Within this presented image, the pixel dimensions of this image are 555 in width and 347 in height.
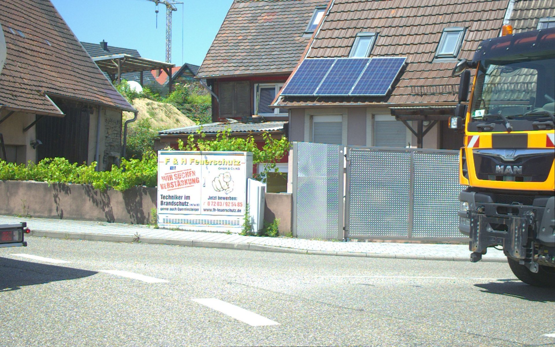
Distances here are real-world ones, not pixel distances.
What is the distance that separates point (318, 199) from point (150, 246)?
151 inches

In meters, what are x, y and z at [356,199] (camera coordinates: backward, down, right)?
(-19.56, 0.57, 1.60)

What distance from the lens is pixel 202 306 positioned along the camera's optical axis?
31.3 feet

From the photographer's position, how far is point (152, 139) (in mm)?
36577

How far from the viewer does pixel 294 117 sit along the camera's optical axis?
98.3ft

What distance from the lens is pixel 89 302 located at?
981 centimetres

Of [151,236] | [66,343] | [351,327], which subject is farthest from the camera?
[151,236]

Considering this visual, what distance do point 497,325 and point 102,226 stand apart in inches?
469

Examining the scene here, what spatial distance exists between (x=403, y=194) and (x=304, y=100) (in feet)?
21.7

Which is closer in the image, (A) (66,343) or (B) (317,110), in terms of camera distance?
(A) (66,343)

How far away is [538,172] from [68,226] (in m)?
11.1

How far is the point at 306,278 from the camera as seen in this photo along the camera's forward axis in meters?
12.6

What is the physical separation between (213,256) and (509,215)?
597 centimetres

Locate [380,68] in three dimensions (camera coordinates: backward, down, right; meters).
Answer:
(-25.38, -2.58, 2.69)

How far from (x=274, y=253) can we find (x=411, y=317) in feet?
25.7

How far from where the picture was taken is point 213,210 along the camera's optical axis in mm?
19205

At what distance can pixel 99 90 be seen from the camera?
31969 mm

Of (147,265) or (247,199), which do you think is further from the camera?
(247,199)

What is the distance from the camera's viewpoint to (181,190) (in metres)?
19.4

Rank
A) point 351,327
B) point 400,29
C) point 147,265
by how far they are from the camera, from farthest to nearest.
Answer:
point 400,29 > point 147,265 > point 351,327

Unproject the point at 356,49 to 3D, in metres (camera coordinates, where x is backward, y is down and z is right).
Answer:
(-26.61, -3.21, 2.18)

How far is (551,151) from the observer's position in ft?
34.1

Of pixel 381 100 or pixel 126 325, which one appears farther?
pixel 381 100
